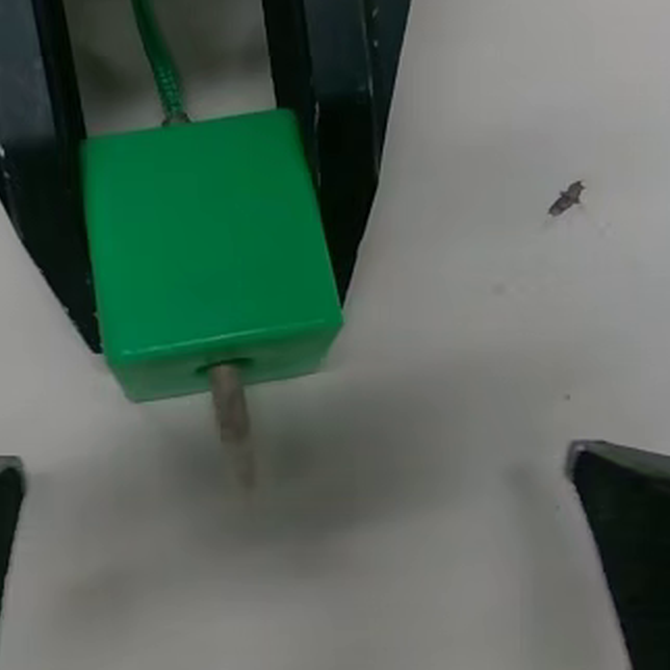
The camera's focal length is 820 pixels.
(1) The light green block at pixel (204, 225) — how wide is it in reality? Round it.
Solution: 0.03 m
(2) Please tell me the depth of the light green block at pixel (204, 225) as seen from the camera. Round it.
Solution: 0.10 m
